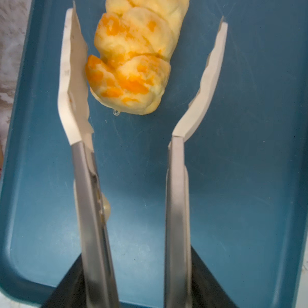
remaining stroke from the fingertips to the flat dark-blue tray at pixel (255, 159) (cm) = 7.7
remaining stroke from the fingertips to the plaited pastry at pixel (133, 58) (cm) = 6.8
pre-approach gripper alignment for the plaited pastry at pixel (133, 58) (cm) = 0.2 to the left, then 8.8 up
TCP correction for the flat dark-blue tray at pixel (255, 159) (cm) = 11.0 to the right, then 1.0 up
